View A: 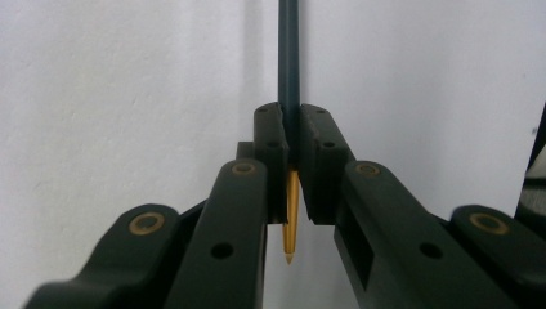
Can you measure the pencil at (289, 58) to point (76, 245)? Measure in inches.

5.3 inches

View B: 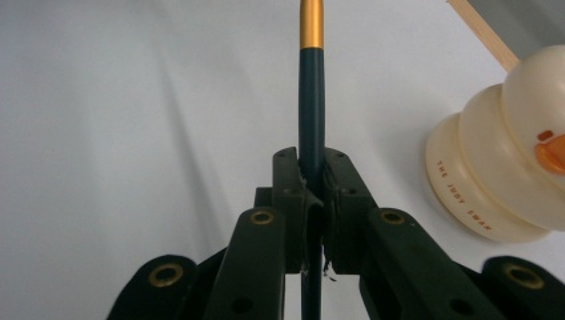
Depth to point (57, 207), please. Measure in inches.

5.6 inches

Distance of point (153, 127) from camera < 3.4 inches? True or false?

false

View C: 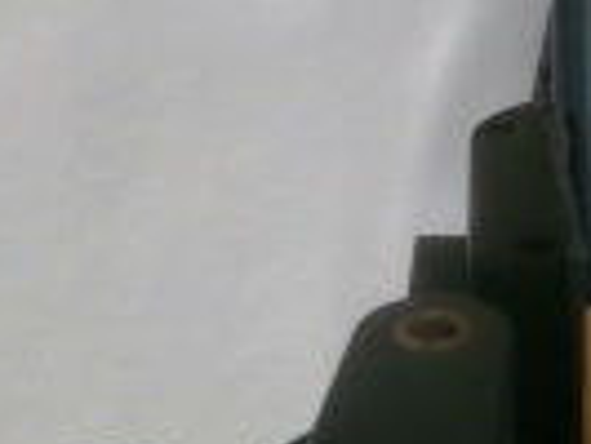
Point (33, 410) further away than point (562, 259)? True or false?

true

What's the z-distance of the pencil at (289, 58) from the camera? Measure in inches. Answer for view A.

4.3 inches

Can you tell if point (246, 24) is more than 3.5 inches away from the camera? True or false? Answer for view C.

true

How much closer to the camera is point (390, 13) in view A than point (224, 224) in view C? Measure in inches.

1.3 inches

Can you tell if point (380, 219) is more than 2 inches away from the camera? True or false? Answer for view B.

true

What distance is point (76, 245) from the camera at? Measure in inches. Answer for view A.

5.4 inches

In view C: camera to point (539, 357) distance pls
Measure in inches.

3.3 inches

